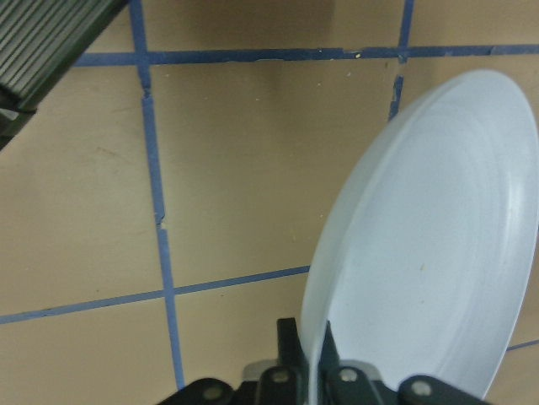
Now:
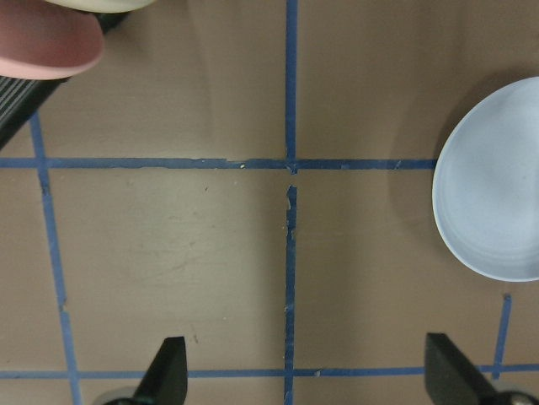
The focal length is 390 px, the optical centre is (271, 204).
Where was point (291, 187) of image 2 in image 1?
[399, 78]
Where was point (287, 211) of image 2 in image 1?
[392, 103]
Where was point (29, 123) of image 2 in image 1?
[129, 8]
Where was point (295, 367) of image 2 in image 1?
hidden
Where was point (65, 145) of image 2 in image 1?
[171, 35]
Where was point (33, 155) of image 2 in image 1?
[132, 49]
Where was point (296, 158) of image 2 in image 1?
[408, 45]
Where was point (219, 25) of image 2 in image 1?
out of view
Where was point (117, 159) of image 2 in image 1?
[230, 51]
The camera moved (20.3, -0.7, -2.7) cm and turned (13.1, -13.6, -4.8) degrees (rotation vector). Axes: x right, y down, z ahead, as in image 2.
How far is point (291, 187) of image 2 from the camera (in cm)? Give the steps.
In image 1: (399, 78)
Lens distortion: small
Without the rotation = (399, 78) rotated by (-13.1, 13.6, 4.8) degrees = (511, 178)
Shift in x = 511 − 291 = 220 px
Pixels from centre = 511 − 271 = 240 px
Depth = (focal length × move right − pixels from centre × move ahead) / shift = (390 × 20.3 − 240 × (-2.7)) / 220 = (7917 − (-648)) / 220 = 8565 / 220 = 38.9 cm
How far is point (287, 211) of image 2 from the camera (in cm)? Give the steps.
In image 1: (392, 103)
Lens distortion: small
Without the rotation = (392, 103) rotated by (-13.1, 13.6, 4.8) degrees = (503, 204)
Shift in x = 503 − 287 = 216 px
Pixels from centre = 503 − 271 = 232 px
Depth = (focal length × move right − pixels from centre × move ahead) / shift = (390 × 20.3 − 232 × (-2.7)) / 216 = (7917 − (-626.4)) / 216 = 8543.4 / 216 = 39.6 cm
